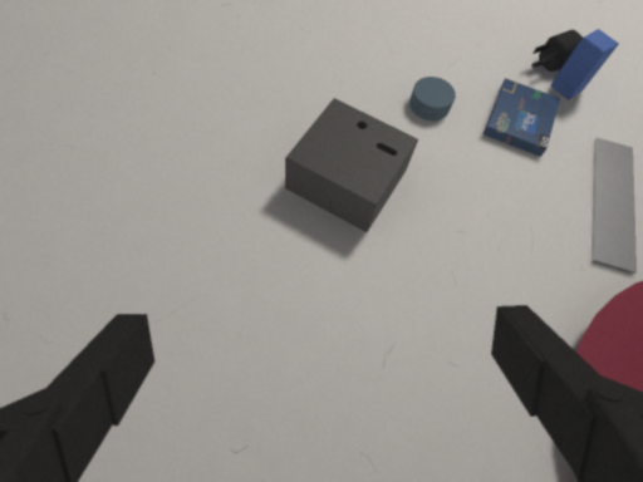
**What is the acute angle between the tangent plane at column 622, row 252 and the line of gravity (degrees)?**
90 degrees

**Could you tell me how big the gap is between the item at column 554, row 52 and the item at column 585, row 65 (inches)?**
0.3 in

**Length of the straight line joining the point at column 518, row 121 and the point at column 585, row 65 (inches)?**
2.9 in

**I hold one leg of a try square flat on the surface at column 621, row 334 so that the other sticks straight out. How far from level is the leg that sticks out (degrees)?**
81 degrees

